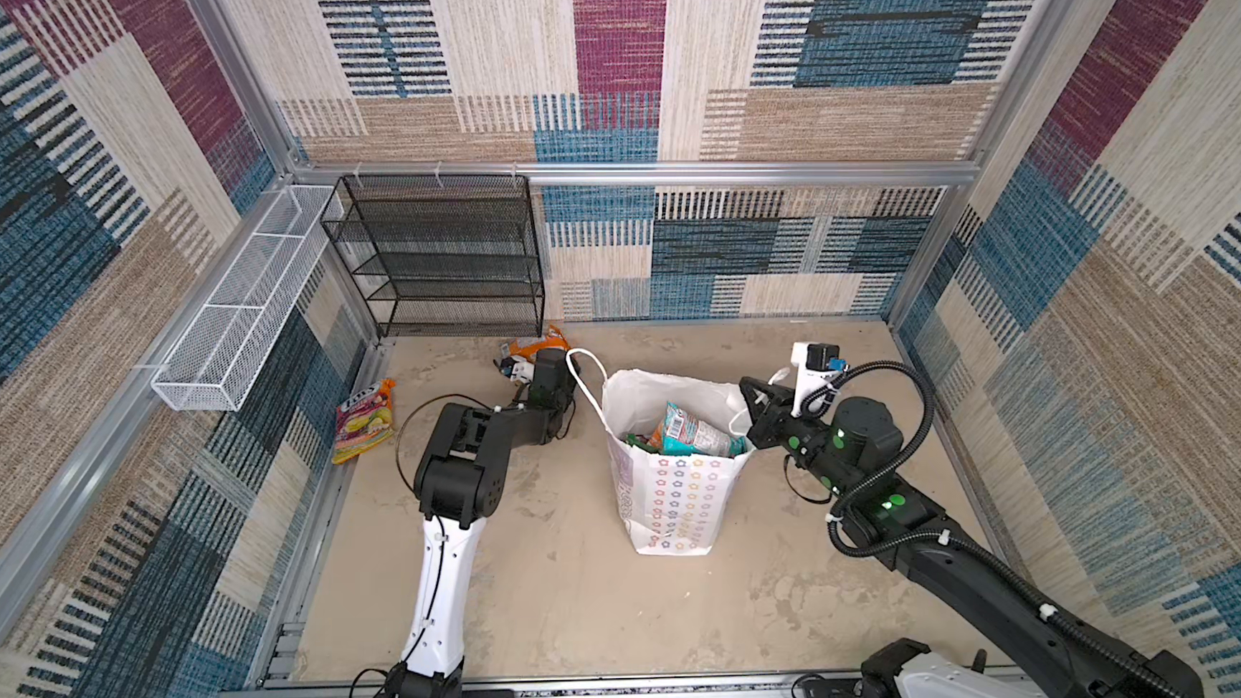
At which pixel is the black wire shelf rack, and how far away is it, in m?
(430, 255), 1.132 m
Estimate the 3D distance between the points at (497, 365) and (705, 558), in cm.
51.4
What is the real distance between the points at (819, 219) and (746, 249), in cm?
15.1
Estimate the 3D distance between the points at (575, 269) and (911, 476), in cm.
77.5
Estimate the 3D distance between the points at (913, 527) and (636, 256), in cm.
77.0
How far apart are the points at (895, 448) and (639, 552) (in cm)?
46.6
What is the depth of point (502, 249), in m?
1.128
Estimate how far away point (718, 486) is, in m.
0.750
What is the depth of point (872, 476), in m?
0.566
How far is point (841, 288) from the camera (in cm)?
123.8
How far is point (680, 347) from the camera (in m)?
1.199
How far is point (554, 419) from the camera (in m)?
0.888
